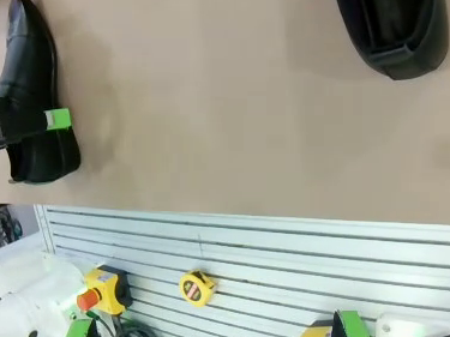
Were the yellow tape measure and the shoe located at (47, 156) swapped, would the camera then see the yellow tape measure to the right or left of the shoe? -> Left.
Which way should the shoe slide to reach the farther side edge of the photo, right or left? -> Right.
